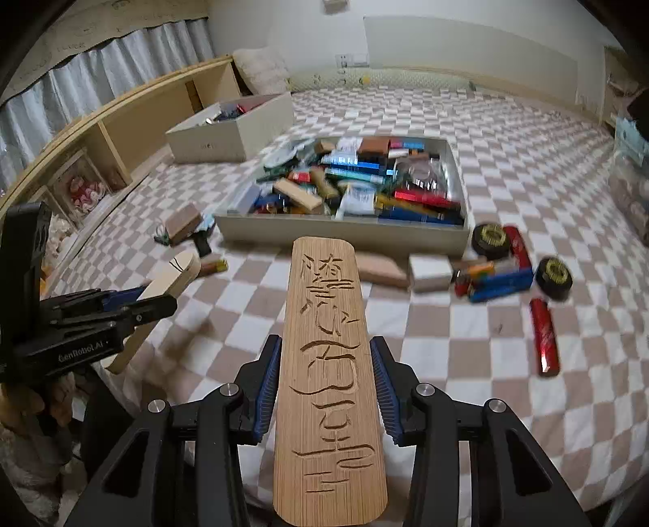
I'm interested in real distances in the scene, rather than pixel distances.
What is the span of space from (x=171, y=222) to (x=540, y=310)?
51.7 cm

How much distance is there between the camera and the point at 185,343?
8.69 inches

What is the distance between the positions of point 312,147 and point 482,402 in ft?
1.458

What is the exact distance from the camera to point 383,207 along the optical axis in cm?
25.1

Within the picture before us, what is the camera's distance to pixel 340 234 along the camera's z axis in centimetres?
25.8

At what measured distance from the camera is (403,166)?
1.012ft

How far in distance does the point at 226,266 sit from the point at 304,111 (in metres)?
0.735

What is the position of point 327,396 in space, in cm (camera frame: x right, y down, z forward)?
(0.0, 4.3, 8.5)

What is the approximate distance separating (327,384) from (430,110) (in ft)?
2.679

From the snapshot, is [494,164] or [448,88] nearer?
[494,164]

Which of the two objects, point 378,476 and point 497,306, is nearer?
point 378,476

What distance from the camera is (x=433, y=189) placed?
0.945 ft

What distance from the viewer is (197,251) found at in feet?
1.060

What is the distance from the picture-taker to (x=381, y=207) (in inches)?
10.16

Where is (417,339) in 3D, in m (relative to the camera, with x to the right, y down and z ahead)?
(0.075, 0.050, 0.194)

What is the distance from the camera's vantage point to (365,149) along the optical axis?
1.063 feet

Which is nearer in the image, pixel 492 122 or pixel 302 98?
pixel 492 122

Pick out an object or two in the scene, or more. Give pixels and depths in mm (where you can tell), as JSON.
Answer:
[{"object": "red tube", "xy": [546, 341]}, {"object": "grey tray", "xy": [345, 237]}, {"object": "wooden shelf headboard", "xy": [134, 122]}, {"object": "white box", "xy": [430, 273], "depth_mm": 219}, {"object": "brown wooden plaque", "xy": [329, 365], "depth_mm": 95}, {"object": "wood wedge", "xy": [383, 270], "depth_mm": 235}]
